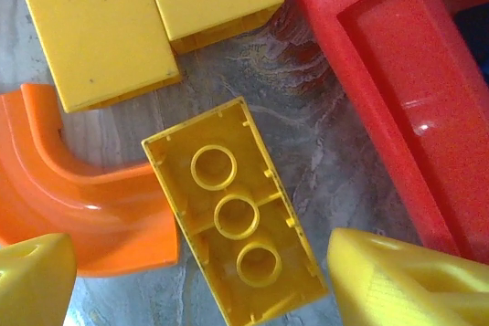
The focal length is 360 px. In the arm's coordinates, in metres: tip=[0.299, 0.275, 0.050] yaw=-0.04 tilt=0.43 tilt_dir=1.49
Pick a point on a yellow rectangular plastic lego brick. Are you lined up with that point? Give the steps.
Yellow rectangular plastic lego brick: at (211, 163)
Going straight down, the gripper lands at: (200, 235)
Error right in the picture ≈ 0.003 m
Error up in the picture ≈ 0.020 m
Picture right, in the arm's axes = (cos(yaw), sin(yaw)) = (cos(-0.04), sin(-0.04)) = (0.999, -0.040)
Picture up, in the arm's axes = (-sin(yaw), cos(yaw)) = (0.040, 0.999)
Move = error right * picture right + error up * picture up = 0.003 * (0.999, -0.040) + 0.020 * (0.040, 0.999) = (0.004, 0.020) m
Target = tip + move = (0.299, 0.275) + (0.004, 0.020) = (0.303, 0.295) m
Length of the move = sqrt(0.004^2 + 0.020^2) = 0.02040 m
Lined up (within 0.02 m)? 0.02040 >= 0.02, so no
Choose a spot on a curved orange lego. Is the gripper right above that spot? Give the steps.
Curved orange lego: at (20, 184)
Going straight down, the gripper lands at: (200, 235)
Error right in the picture ≈ -0.059 m
Error up in the picture ≈ 0.013 m
Picture right, in the arm's axes = (cos(yaw), sin(yaw)) = (cos(-0.04), sin(-0.04)) = (0.999, -0.040)
Picture up, in the arm's axes = (-sin(yaw), cos(yaw)) = (0.040, 0.999)
Move = error right * picture right + error up * picture up = -0.059 * (0.999, -0.040) + 0.013 * (0.040, 0.999) = (-0.058, 0.015) m
Target = tip + move = (0.299, 0.275) + (-0.058, 0.015) = (0.241, 0.290) m
Length of the move = sqrt((-0.058)^2 + 0.015^2) = 0.060 m
Lined up (within 0.02 m)? 0.060 >= 0.02, so no
